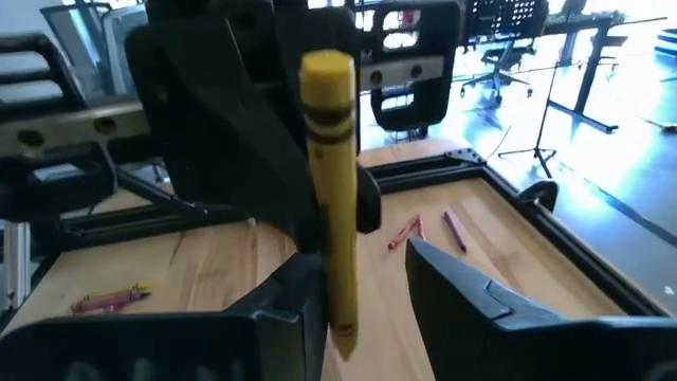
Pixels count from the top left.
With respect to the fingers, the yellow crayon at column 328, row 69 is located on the left.
